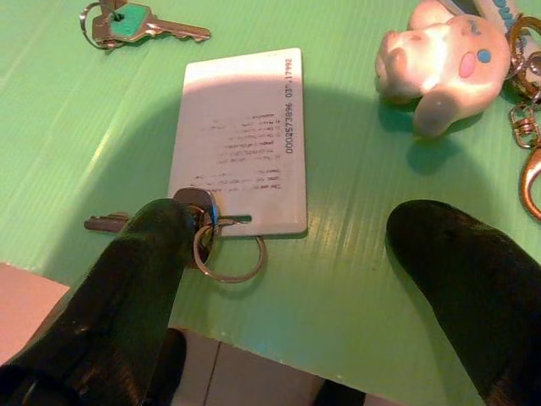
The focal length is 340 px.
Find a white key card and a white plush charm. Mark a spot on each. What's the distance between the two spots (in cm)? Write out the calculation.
White key card: pixel (241, 134), depth ≈ 12.3 cm
White plush charm: pixel (431, 68), depth ≈ 10.4 cm
Offset in the image plane ≈ 6.2 cm
Depth offset = 12.3 − 10.4 = 1.9 cm
Distance = √(offset in the image plane² + depth offset²) = √(6.2² + 1.9²) = 6.5 cm
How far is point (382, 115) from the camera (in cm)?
12.2
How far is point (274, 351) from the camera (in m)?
0.10
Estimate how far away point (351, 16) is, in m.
0.14
